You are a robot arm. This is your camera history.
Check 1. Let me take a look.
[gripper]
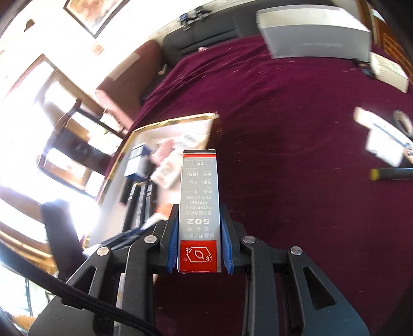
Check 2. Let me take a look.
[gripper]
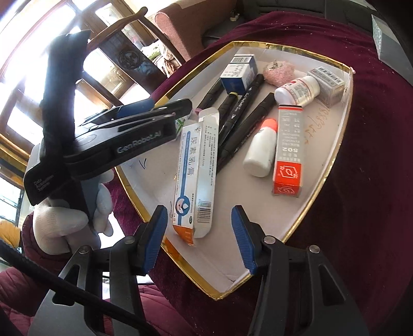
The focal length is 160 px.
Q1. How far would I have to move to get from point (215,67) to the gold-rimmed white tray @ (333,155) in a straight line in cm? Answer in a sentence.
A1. The distance is about 19.5 centimeters.

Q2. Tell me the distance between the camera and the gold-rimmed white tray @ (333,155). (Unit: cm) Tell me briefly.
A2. 9.3 centimeters, roughly.

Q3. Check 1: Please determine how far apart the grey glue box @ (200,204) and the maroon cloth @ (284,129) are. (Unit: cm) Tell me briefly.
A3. Close to 17.9 centimeters.

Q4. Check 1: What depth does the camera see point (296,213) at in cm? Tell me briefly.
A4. Somewhere near 14.9 centimeters.

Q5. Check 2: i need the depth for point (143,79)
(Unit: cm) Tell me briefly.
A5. 52.2 centimeters from the camera.

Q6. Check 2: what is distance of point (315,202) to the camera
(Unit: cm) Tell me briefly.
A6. 9.2 centimeters.

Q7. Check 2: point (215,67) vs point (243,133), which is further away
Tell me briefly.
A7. Probably point (215,67).

